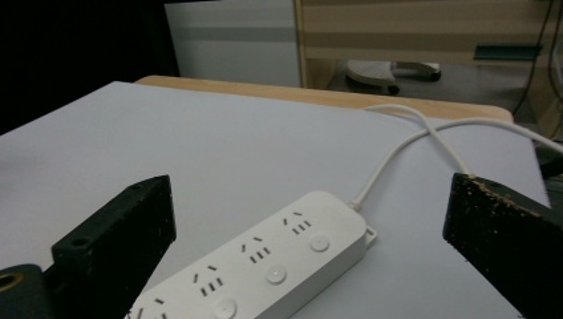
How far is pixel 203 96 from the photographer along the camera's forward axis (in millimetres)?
546

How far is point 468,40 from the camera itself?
3.553 feet

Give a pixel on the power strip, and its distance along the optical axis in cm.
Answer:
(266, 265), 21.3 cm

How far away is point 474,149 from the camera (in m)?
0.33

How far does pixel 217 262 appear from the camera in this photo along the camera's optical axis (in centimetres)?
22.0

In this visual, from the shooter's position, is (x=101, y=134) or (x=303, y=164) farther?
(x=101, y=134)

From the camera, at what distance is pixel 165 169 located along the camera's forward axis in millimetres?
371

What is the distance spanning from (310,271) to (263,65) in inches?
55.48

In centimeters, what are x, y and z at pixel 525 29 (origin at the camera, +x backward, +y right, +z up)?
(-99.0, 84.6, 45.0)

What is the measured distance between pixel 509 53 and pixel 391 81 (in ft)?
1.87

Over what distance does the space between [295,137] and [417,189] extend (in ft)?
0.55

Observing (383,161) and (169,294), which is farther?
(383,161)

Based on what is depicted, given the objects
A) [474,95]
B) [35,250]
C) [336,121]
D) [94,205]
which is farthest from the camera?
[474,95]

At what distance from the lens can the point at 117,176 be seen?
374 mm

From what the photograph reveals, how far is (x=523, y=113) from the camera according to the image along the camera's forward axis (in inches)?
51.83

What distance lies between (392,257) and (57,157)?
0.47m

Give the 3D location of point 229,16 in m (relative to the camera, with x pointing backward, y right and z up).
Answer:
(-1.393, -0.249, 0.697)

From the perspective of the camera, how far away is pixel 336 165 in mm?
338
